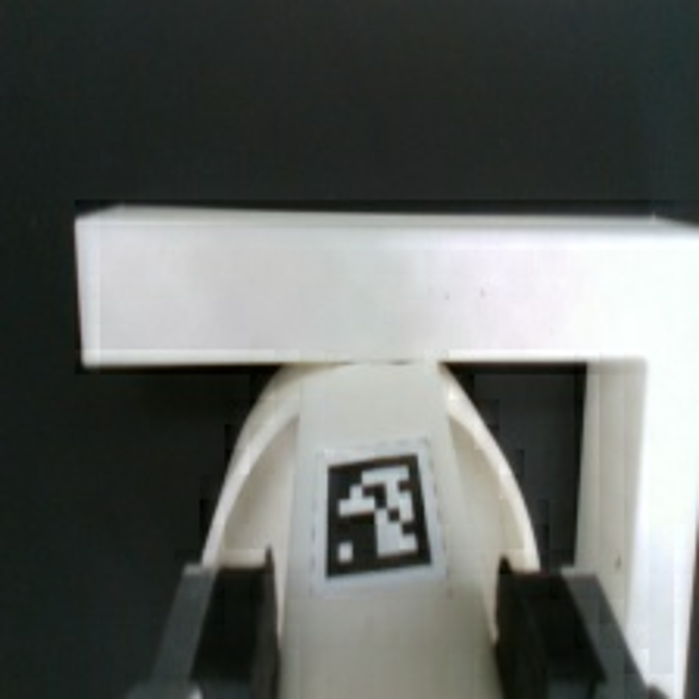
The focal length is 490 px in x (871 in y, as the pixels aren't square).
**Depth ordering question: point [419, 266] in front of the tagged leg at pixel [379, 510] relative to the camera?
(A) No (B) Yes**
A

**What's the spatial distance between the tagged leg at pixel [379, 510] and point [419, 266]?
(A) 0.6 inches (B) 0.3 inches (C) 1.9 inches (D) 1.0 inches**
C

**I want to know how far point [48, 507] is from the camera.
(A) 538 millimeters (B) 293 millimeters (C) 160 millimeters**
C

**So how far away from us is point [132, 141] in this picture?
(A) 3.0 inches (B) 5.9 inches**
B

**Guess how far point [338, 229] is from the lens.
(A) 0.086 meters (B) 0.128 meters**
B

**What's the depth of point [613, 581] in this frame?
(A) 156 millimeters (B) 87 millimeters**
A

